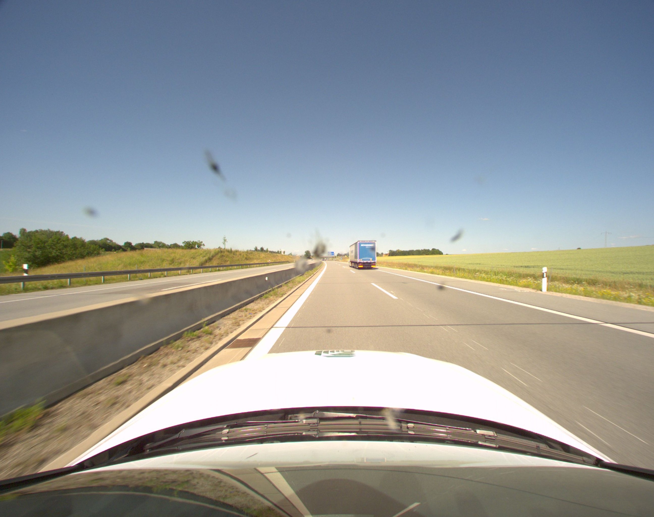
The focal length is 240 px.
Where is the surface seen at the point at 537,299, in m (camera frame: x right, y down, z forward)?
(7.27, 1.46, 8.64)

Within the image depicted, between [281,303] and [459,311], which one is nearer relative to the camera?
[459,311]

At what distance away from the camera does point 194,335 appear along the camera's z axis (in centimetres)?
470

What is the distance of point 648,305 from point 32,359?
540 inches

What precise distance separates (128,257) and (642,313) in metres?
54.9

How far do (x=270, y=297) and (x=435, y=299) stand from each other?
610 cm

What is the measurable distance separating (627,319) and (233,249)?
6045 centimetres

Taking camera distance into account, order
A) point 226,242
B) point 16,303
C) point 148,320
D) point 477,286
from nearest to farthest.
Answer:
point 148,320
point 16,303
point 477,286
point 226,242

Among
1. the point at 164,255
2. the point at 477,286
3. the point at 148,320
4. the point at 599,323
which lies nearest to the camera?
the point at 148,320

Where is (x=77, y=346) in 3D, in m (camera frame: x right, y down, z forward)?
(-3.08, 1.08, 2.97)

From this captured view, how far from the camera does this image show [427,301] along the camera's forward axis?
8.62m

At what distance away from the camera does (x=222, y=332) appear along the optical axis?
5.01 meters

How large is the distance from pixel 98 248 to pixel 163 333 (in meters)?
74.5

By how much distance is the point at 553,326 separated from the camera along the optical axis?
17.1ft

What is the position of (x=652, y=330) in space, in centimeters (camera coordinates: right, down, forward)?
(638, 145, 487)

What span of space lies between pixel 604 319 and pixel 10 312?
15650 millimetres

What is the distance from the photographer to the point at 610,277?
24.9 m

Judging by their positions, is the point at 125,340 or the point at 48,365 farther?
the point at 125,340

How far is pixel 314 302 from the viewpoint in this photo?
8.64m

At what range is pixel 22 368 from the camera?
243 centimetres

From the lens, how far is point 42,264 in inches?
1682

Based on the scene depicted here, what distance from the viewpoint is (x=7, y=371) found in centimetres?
230

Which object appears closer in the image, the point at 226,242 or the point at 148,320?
the point at 148,320
